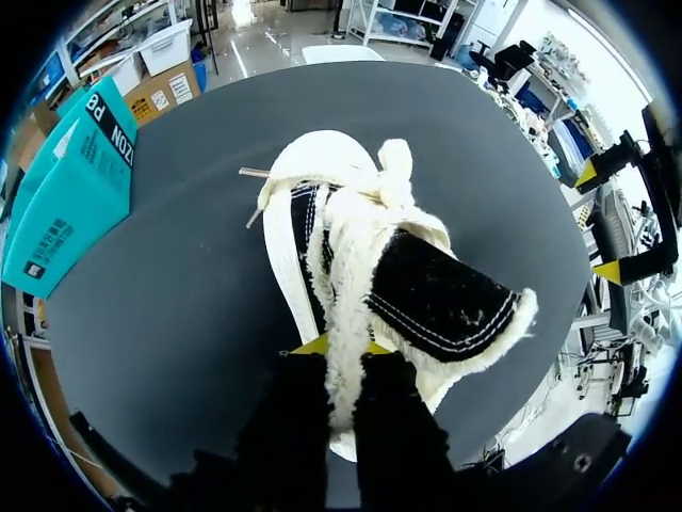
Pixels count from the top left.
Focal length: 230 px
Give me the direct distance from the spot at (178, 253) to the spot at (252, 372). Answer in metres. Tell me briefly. Roughly 0.145 metres in a straight line.
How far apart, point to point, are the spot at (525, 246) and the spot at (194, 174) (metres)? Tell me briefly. Around 0.479 metres, point to point.
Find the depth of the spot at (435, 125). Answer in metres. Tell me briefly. 0.312 metres from the camera.
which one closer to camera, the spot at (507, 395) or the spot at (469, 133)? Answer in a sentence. The spot at (507, 395) is the nearer one.
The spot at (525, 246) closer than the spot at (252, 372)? nope
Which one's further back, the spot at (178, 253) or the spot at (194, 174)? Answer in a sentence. The more distant is the spot at (194, 174).
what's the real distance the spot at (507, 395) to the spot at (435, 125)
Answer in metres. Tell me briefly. About 0.424 metres.
